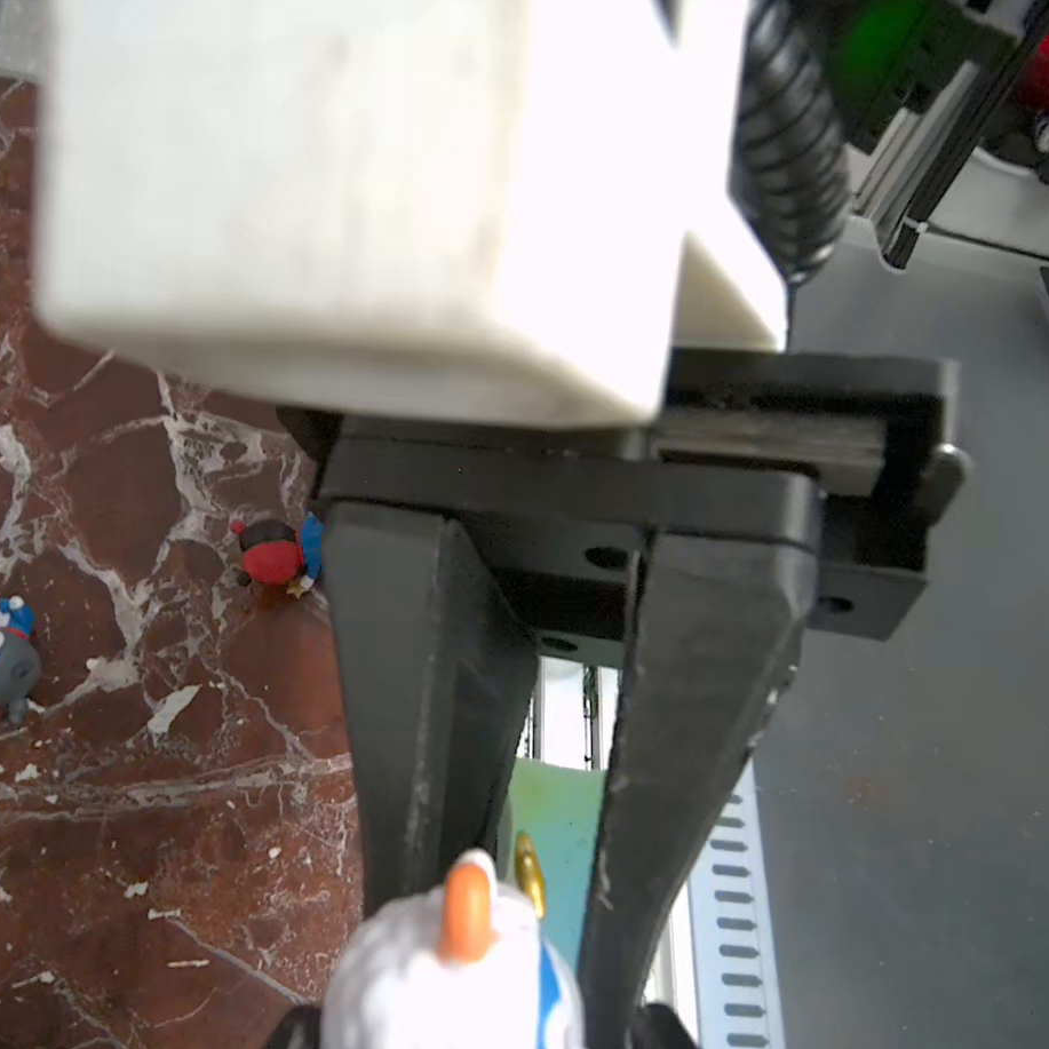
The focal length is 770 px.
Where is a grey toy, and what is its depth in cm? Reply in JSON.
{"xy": [1, 666], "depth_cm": 31.9}
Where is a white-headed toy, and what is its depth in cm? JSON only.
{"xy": [452, 1033], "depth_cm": 7.7}
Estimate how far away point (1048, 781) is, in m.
0.420
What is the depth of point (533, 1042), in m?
0.079
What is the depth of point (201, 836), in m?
0.330
